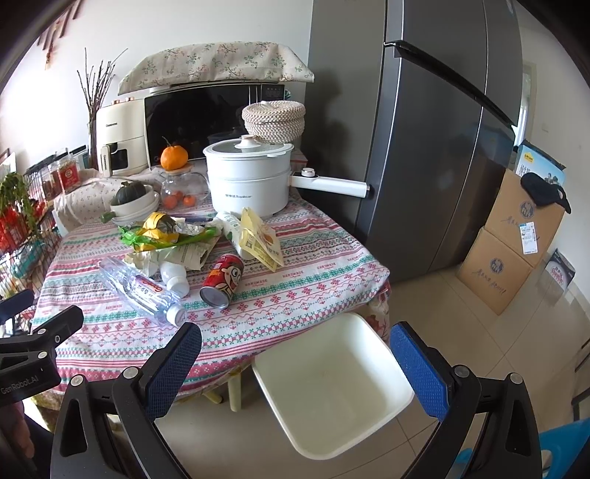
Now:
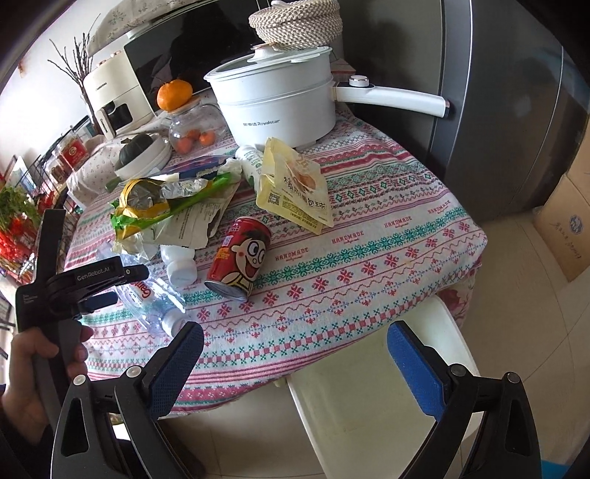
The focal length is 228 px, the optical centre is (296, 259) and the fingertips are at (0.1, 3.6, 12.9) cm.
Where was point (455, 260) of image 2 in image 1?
[365, 285]
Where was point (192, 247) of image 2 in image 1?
[187, 271]
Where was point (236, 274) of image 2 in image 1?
[224, 284]
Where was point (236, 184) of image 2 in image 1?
[217, 236]
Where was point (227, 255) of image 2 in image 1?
[218, 273]
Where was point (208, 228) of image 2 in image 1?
[200, 260]
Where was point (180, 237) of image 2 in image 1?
[181, 261]
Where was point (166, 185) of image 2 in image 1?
[178, 223]
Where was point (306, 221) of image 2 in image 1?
[267, 262]
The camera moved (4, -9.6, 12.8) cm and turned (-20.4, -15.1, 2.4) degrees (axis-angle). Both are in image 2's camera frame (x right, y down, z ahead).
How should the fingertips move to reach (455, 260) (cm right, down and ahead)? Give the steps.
Same point in image 1: (365, 285)
Lens distortion: large, but it mostly cancels out here
With the camera's turn undone = (365, 285) rotated by (20.4, 15.1, -2.4) degrees = (441, 195)
Parallax in y = 195 − 260 = -65 px
Pixels from centre = 195 − 259 = -64 px
Depth = (focal length × move down − pixels from centre × move ahead) ÷ parallax = (228 × (-9.6) − (-64) × 12.8) ÷ (-65) = (-2188.8 − (-819.2)) ÷ (-65) = -1369.6 ÷ (-65) = 21.1 cm
Right of the camera ≈ 17.9 cm
Down from the camera ≈ 0.2 cm
Offset = (right, down, depth) − fingertips = (17.9, 0.2, 21.1) − (0.1, 3.6, 12.9) = (17.8, -3.4, 8.2) cm
Between the fingers? no
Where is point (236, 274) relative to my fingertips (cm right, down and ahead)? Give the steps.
Same point in image 1: (224, 284)
Lens distortion: small
With the camera's turn undone = (224, 284) rotated by (20.4, 15.1, -2.4) degrees = (285, 204)
Parallax in y = 204 − 274 = -70 px
Pixels from centre = 204 − 259 = -55 px
Depth = (focal length × move down − pixels from centre × move ahead) ÷ parallax = (228 × (-9.6) − (-55) × 12.8) ÷ (-70) = (-2188.8 − (-704)) ÷ (-70) = -1484.8 ÷ (-70) = 21.2 cm
Right of the camera ≈ -5.8 cm
Down from the camera ≈ 1.4 cm
Offset = (right, down, depth) − fingertips = (-5.8, 1.4, 21.2) − (0.1, 3.6, 12.9) = (-5.9, -2.2, 8.3) cm
Between the fingers? no
